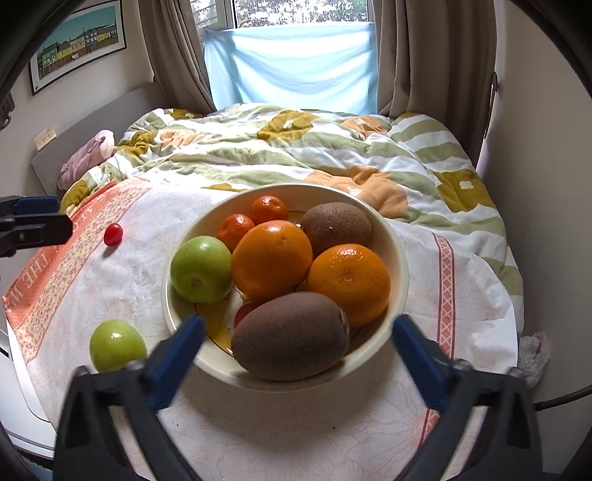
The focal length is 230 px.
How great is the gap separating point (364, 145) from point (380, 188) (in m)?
0.224

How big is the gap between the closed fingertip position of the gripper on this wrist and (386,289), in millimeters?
60

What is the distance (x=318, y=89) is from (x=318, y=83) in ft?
0.149

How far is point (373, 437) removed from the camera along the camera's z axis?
0.110 m

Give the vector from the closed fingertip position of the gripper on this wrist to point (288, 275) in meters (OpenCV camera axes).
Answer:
(-0.007, -0.022, 0.019)

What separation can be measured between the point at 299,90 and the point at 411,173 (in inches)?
40.49

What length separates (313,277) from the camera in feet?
0.481

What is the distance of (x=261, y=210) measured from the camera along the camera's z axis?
209mm

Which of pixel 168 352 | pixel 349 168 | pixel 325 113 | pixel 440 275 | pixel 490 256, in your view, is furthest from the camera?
pixel 325 113

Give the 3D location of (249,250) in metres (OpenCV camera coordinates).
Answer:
(-0.031, -0.001, 0.149)

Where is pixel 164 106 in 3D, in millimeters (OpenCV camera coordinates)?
(-965, -1064, 1192)

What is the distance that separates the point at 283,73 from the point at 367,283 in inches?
58.53

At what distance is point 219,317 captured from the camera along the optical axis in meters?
0.172

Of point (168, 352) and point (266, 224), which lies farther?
point (266, 224)

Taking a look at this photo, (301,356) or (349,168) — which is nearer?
(301,356)

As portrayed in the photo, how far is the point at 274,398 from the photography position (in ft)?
0.443

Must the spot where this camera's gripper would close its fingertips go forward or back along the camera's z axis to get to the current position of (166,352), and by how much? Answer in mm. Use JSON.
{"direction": "back", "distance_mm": 64}

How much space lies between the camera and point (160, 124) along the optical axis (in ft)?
3.343

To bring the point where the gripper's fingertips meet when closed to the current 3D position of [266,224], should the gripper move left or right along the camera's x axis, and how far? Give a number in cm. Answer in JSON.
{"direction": "left", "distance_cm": 2.2}

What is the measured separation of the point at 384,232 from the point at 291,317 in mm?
117

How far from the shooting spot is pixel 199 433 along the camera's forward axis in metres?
0.115

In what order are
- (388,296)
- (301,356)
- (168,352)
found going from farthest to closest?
(388,296)
(301,356)
(168,352)

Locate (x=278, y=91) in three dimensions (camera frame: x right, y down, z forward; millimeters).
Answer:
(-119, -1028, 1187)

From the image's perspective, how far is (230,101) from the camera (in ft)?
4.319

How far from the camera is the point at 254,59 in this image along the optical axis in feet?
3.422

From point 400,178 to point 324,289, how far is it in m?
0.544

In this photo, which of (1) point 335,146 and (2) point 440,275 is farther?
(1) point 335,146
